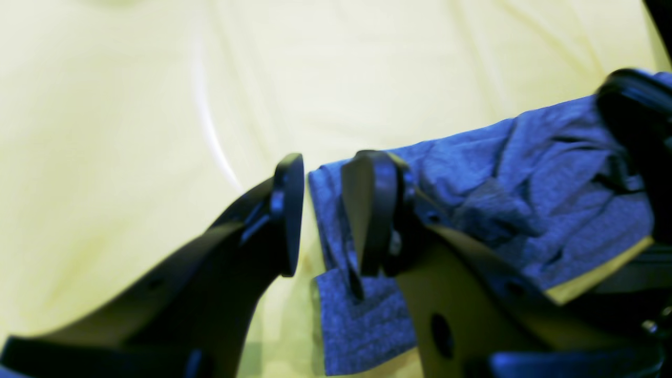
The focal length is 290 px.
deeper of point 506,95 and point 10,197: point 506,95
point 264,302 range from camera: 20 centimetres
camera range to point 314,152: 23 centimetres
